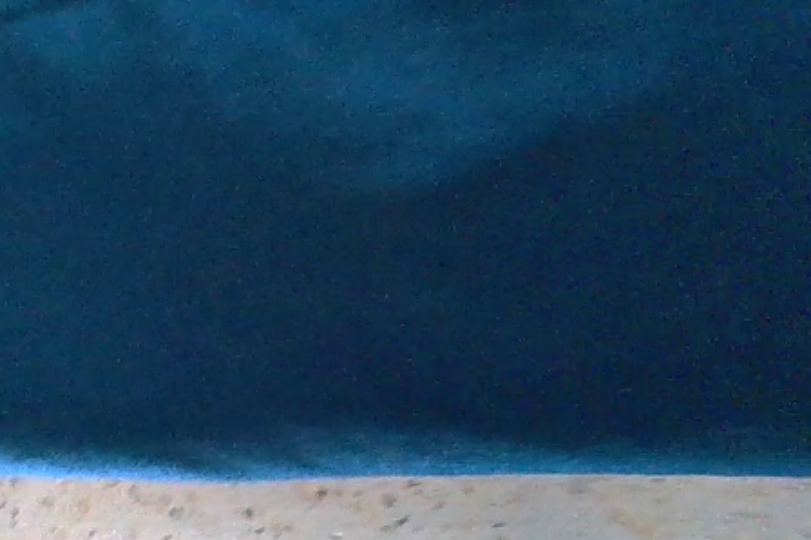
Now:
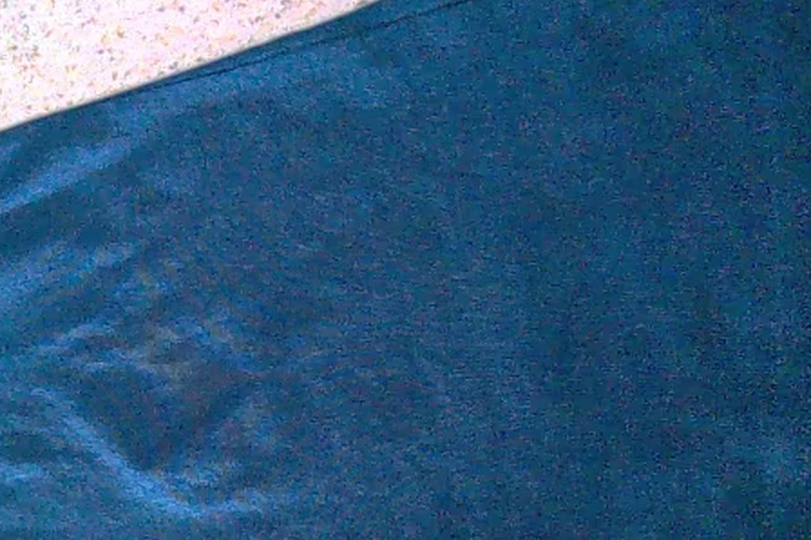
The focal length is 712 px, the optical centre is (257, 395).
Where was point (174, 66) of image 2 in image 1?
out of view
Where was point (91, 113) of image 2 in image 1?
out of view
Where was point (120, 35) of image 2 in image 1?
out of view
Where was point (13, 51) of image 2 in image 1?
out of view
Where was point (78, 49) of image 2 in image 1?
out of view
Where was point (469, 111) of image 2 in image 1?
out of view
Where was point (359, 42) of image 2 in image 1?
out of view
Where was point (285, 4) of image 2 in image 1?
out of view
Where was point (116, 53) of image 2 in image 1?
out of view
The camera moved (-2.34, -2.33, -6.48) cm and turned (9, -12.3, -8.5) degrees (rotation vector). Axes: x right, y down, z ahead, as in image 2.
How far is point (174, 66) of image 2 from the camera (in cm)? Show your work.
Same point in image 1: out of view, so can't triangulate
Depth ≈ 23.8 cm
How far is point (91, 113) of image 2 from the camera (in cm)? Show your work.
Same point in image 1: out of view, so can't triangulate
Depth ≈ 25.5 cm
